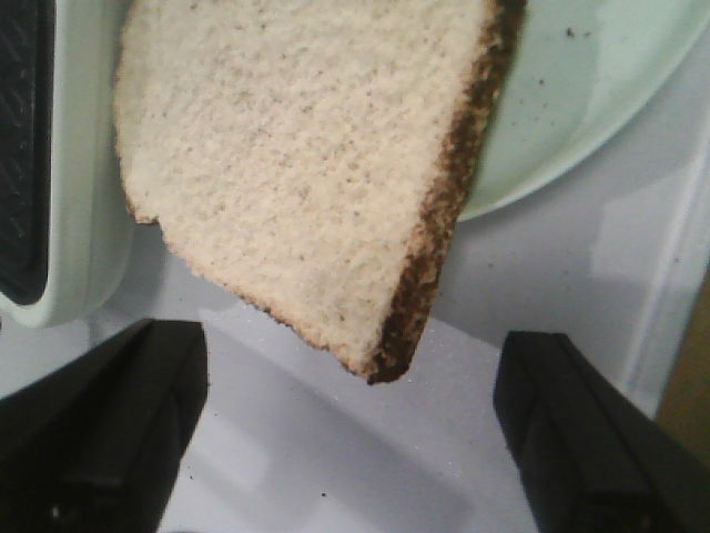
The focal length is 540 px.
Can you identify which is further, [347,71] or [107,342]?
[347,71]

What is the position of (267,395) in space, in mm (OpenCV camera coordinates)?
(-37, 65, 229)

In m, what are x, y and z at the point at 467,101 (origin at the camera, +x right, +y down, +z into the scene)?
(0.026, -0.032, 0.125)

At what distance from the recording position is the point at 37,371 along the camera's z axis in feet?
1.15

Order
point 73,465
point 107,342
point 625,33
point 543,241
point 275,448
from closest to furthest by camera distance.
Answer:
point 73,465 < point 107,342 < point 625,33 < point 543,241 < point 275,448

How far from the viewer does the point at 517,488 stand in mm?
169

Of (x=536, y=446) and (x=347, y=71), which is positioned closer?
(x=536, y=446)

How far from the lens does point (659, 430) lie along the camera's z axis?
80 mm

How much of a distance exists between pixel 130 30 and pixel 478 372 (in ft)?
0.54

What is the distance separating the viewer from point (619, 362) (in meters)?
0.15

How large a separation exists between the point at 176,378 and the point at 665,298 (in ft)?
0.39

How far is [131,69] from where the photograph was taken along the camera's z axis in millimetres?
194

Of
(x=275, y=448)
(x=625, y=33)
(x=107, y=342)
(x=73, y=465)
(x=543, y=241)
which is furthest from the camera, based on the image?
(x=275, y=448)

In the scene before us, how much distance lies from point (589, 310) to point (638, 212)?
0.03m

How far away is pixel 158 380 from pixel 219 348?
158 mm

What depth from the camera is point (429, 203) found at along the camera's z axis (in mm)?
130

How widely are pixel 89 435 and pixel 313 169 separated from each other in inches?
3.68

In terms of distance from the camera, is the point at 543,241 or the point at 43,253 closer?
the point at 543,241

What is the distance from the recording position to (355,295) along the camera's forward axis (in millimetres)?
143

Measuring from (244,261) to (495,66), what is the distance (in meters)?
0.09

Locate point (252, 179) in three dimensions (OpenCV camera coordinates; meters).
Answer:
(-0.032, -0.019, 0.166)

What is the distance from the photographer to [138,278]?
0.894ft

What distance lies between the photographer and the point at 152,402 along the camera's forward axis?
8.3 cm
